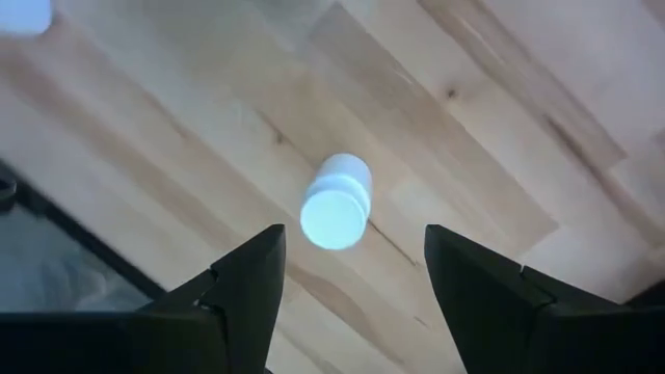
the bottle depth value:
17.4cm
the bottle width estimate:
3.6cm
